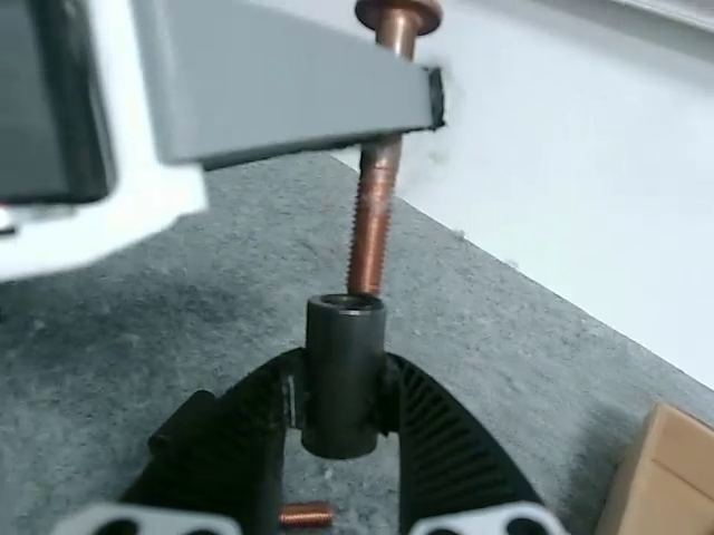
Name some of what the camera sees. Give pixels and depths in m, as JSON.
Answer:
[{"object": "cardboard box", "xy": [658, 474], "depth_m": 0.316}, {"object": "black sleeve", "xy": [344, 373], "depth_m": 0.118}]

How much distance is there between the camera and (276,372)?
0.117 meters

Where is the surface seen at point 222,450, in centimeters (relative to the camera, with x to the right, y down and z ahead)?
(-2.6, 3.2, 8.9)

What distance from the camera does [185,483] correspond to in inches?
3.16

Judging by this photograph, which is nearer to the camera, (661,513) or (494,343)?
(661,513)

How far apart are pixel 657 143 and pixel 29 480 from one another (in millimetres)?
458

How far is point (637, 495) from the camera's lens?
9.45 inches

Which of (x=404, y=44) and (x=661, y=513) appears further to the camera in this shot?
(x=661, y=513)

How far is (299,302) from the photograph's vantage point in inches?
14.05

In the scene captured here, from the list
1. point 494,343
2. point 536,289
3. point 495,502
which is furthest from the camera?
point 536,289

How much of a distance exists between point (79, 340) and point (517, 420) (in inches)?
10.33

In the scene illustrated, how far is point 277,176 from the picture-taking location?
526 millimetres

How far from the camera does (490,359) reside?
0.369 metres

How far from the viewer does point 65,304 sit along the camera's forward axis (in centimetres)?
29.2

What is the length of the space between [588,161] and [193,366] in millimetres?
359

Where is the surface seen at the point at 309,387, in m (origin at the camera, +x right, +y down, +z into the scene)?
(-0.015, 0.029, 0.121)

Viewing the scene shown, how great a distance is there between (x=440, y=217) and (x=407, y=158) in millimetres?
75

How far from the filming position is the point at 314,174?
561 mm
